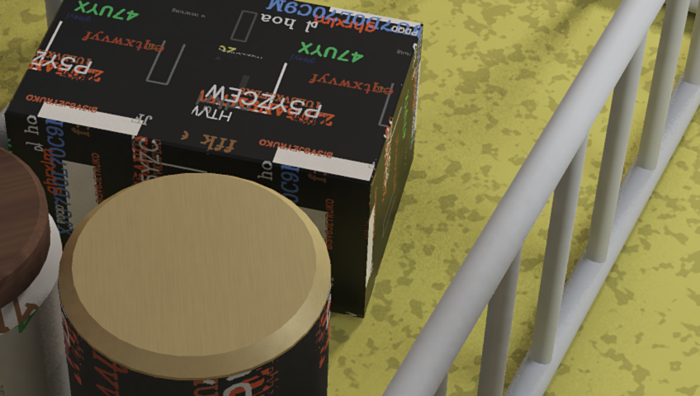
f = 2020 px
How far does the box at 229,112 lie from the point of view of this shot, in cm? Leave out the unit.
64.8
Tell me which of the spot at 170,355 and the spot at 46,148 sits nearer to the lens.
spot at 170,355
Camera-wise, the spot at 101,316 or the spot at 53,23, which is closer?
spot at 101,316
